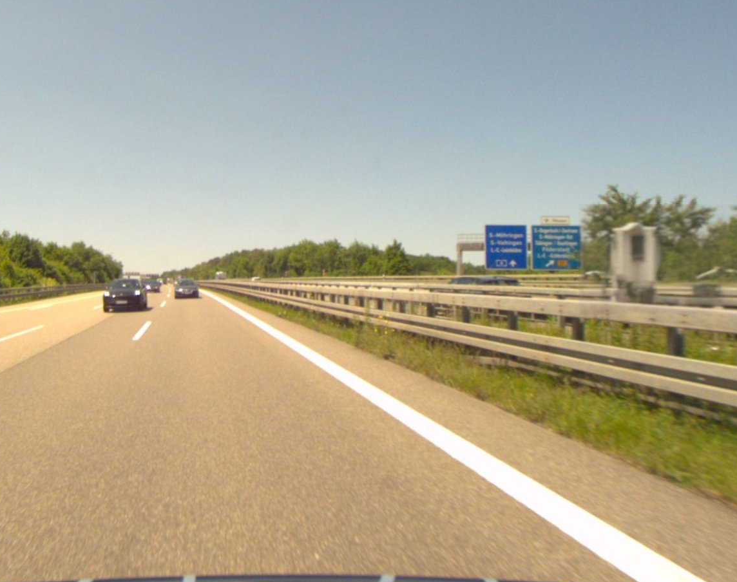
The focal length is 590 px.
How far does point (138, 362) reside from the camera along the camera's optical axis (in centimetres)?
1074

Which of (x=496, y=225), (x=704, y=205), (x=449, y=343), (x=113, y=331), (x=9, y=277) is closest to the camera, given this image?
(x=449, y=343)

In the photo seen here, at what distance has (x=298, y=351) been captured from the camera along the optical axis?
1248 cm

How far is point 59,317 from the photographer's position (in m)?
23.2

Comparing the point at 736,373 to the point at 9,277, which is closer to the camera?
the point at 736,373

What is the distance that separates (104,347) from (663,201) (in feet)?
120

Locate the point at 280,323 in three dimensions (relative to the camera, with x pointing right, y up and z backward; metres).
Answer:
(-3.05, -1.09, -19.25)

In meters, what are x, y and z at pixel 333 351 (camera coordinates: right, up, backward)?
(-0.89, -1.26, -12.51)

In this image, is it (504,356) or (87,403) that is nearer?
(87,403)

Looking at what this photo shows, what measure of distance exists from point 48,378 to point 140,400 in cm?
275

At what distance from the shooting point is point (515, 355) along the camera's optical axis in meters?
8.24

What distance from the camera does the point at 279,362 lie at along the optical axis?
431 inches

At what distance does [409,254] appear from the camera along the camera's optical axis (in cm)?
7646

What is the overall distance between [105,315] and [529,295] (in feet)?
60.6

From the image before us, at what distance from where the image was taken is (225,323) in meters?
19.5

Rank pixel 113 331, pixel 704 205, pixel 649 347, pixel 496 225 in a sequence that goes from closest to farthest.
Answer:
pixel 649 347 < pixel 113 331 < pixel 704 205 < pixel 496 225

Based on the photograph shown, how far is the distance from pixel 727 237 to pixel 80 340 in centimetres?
1661

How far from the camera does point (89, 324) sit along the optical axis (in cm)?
1967

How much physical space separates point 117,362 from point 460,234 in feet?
195

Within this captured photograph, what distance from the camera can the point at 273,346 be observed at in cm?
1319

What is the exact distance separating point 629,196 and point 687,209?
2771 millimetres

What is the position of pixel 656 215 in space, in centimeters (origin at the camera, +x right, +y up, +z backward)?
(1466, 417, -3870)

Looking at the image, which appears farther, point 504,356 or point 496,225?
point 496,225
